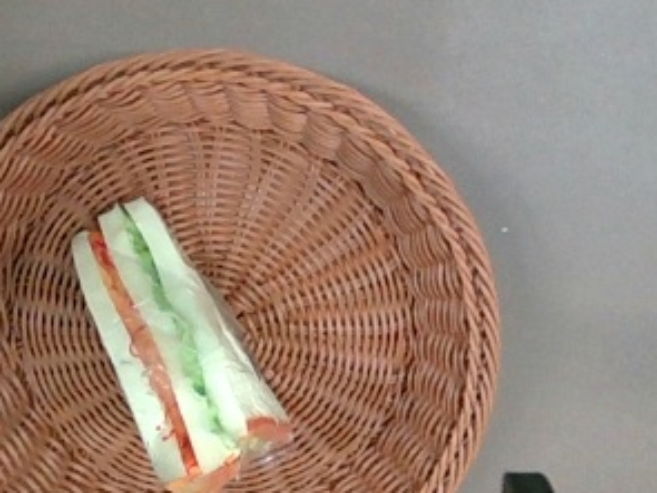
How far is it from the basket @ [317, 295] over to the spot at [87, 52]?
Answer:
17.7cm
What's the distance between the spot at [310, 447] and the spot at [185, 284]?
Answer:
13.4cm
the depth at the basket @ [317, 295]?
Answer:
46.7cm
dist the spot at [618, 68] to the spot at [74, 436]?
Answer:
35.6cm
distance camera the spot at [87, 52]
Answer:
45.0cm
